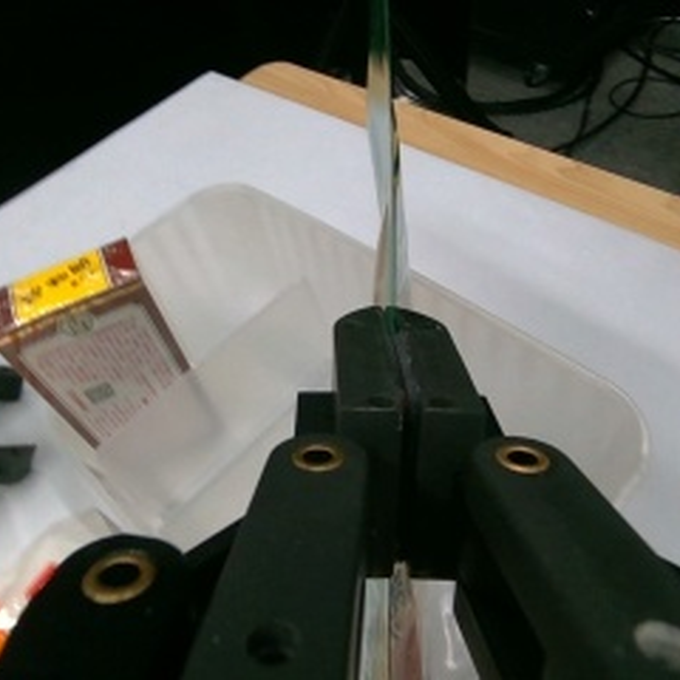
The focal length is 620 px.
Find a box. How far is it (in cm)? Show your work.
Location: (77, 332)
Endpoints: (25, 378), (157, 312)
Size in the image = sqrt((157 - 25)**2 + (378 - 312)**2) = 148 px
Actual size ~ 5.7 cm
Depth = focal length * actual size / size in the image = 620 * 5.7 / 148 = 23.9 cm
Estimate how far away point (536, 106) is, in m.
1.53
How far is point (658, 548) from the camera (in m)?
0.25
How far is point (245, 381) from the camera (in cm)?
30.2
